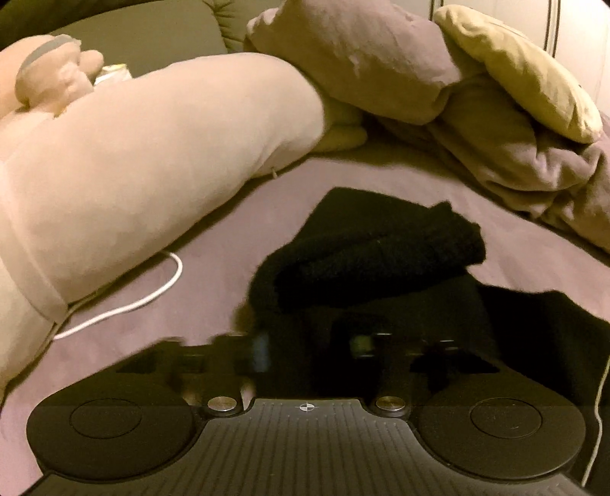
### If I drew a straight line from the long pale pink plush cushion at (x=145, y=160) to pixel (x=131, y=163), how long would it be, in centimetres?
Between the long pale pink plush cushion at (x=145, y=160) and pixel (x=131, y=163), the distance is 1 centimetre.

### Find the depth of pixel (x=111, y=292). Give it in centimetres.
The camera is separated from pixel (x=111, y=292) by 17 centimetres.

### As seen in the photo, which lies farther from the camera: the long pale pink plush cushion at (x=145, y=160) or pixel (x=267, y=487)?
Comparing how far the long pale pink plush cushion at (x=145, y=160) and pixel (x=267, y=487) are from the camera, the farther is the long pale pink plush cushion at (x=145, y=160).

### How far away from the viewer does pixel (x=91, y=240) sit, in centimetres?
From the lens, pixel (x=91, y=240) is about 13 centimetres away.

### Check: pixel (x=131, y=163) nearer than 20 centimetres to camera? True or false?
true

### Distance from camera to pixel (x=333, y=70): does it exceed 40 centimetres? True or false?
false

